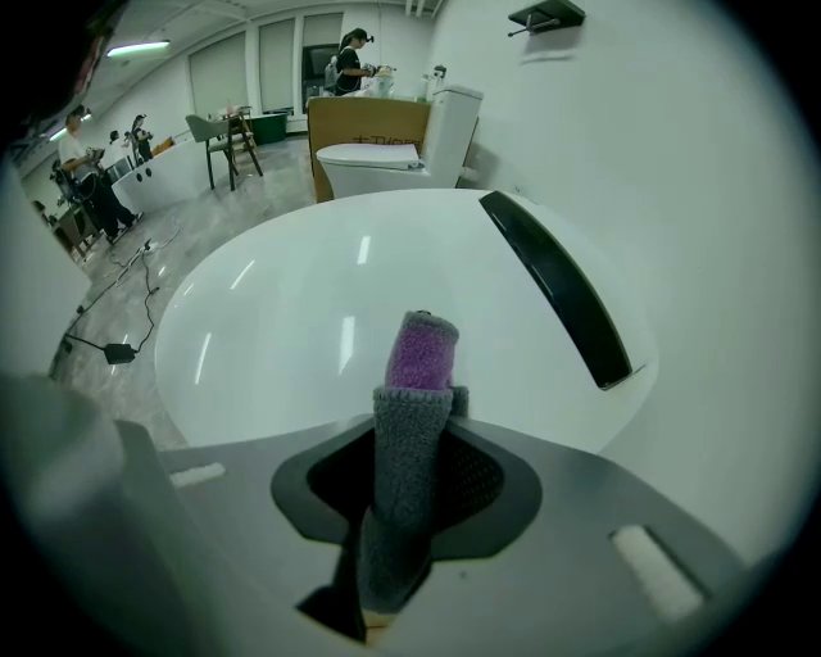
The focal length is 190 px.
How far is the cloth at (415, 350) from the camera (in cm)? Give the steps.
True size ≈ 3.0 cm
Edge pixels: (393, 347), (453, 355)
Size in the image = √((453 − 393)² + (355 − 347)²) = 61 px
Depth = focal length × true size ÷ size in the image = 190 × 3.0 ÷ 61 = 9.3 cm
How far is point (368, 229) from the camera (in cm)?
22.3
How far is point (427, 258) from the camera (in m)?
0.20
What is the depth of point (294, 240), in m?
0.22
